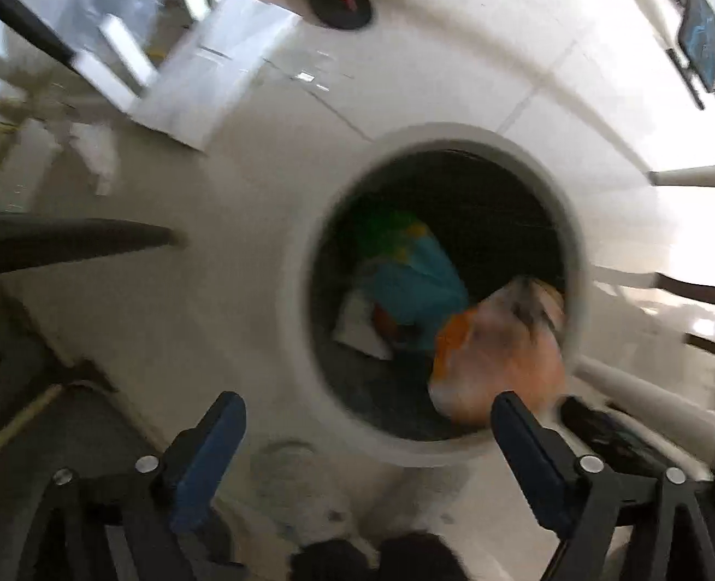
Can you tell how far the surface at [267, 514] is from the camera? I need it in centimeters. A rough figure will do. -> I'd say 50 centimeters.
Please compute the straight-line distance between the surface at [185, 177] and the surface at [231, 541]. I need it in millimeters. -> My estimate is 587 millimeters.
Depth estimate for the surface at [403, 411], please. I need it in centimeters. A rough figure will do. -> It's 29 centimeters away.
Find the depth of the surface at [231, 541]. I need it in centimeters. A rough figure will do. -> About 44 centimeters from the camera.
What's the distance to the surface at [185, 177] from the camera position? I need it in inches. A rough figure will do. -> Roughly 16 inches from the viewpoint.
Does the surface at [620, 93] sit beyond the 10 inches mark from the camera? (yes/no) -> Yes
